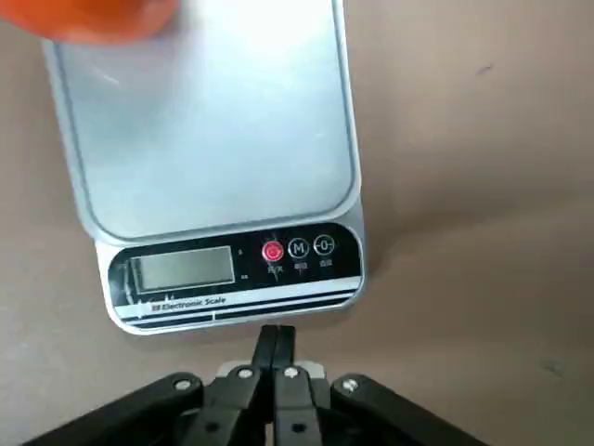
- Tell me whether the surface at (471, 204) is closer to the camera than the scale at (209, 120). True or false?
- false
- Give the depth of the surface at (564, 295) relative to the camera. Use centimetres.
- I'd estimate 24.2 cm.
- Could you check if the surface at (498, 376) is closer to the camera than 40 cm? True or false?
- true
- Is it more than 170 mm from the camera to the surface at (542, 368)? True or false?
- true
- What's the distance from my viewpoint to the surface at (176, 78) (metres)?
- The camera is 0.178 m from the surface at (176, 78).
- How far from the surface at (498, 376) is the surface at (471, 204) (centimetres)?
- 12.0 cm or so.
